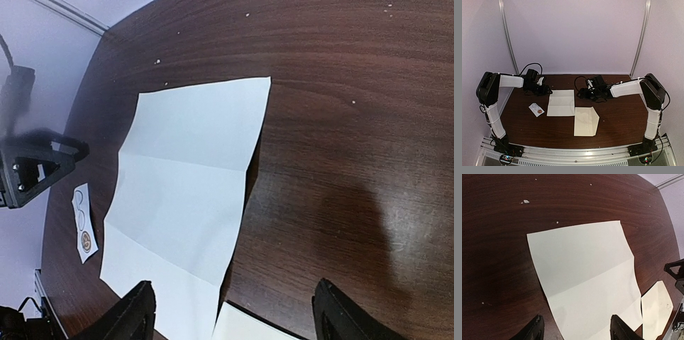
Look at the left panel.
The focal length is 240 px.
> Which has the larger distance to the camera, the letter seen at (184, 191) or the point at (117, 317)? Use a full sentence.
In terms of distance to the camera, between the letter seen at (184, 191) and the point at (117, 317) the larger belongs to the letter seen at (184, 191).
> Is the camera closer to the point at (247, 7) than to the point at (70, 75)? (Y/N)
Y.
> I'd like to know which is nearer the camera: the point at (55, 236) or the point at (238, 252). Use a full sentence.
In this photo, of the point at (55, 236) and the point at (238, 252), the one closer to the camera is the point at (238, 252).
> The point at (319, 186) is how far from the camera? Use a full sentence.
Looking through the camera, the point at (319, 186) is about 148 mm away.
